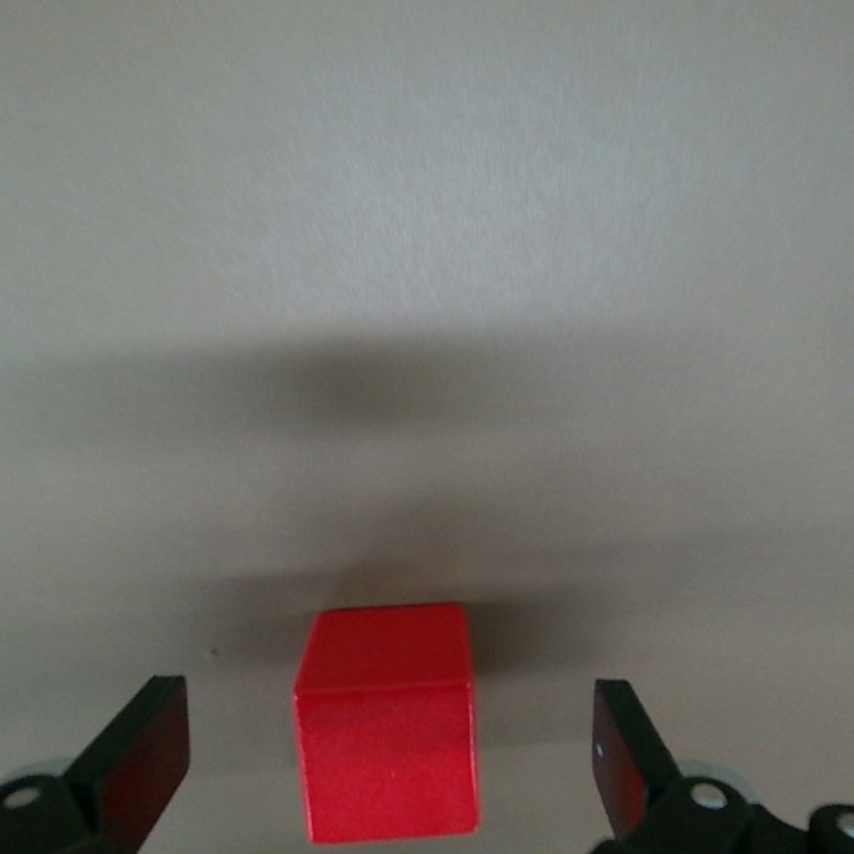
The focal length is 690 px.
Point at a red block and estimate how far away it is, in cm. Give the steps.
Location: (390, 749)
Edge pixels: (295, 729), (475, 719)
Size in pixels = √((475 − 295)² + (729 − 719)²) = 180 px
Real size ≈ 4.9 cm
Distance from the camera = focal length × real size ÷ size in pixels = 690 × 4.9 ÷ 180 = 18.8 cm
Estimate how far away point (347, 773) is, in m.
0.189
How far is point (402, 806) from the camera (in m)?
0.192
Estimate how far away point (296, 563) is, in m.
0.224
